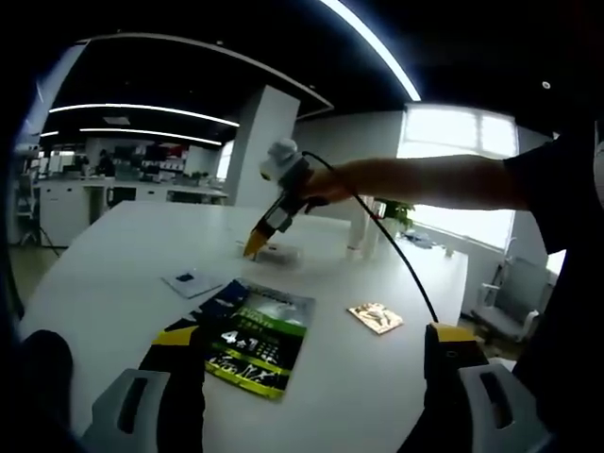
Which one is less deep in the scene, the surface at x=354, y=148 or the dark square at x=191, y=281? dark square at x=191, y=281
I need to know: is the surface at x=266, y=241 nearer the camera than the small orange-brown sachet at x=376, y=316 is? No.
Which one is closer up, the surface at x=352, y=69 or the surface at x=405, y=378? surface at x=405, y=378
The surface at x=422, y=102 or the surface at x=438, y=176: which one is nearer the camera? surface at x=438, y=176
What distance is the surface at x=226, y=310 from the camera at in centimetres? 19.0
